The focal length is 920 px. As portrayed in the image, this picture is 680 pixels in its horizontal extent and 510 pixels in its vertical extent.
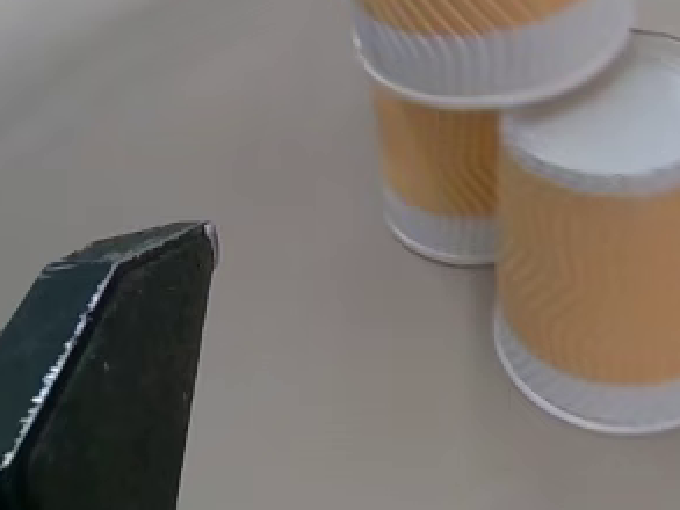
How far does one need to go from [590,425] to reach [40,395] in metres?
0.195

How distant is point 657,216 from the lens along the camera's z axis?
0.190m

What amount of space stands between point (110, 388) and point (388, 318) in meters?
0.205

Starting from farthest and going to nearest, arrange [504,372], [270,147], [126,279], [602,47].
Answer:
[270,147]
[504,372]
[602,47]
[126,279]

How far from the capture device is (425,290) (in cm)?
27.9

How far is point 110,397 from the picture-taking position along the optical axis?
7.2 centimetres

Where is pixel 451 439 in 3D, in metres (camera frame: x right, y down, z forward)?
(0.029, 0.048, 0.243)

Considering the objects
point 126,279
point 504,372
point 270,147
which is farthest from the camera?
point 270,147

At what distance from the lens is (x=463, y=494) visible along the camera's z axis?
9.12 inches

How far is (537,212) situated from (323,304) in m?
0.096

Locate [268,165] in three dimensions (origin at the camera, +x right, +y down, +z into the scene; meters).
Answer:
(-0.025, -0.033, 0.336)

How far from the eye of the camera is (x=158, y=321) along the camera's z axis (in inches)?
3.30

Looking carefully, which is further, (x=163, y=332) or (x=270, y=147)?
(x=270, y=147)

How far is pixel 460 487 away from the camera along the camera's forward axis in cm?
23.3

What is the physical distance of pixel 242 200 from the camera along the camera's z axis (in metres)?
0.326

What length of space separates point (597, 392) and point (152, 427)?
170 mm

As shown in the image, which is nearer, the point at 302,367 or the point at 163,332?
the point at 163,332

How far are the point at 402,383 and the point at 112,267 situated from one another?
187mm

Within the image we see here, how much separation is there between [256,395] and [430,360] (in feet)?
0.164

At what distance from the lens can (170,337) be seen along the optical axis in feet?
0.284

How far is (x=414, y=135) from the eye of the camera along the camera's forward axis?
0.259 metres

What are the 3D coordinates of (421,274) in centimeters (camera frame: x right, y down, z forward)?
(2.5, 0.6, 28.4)
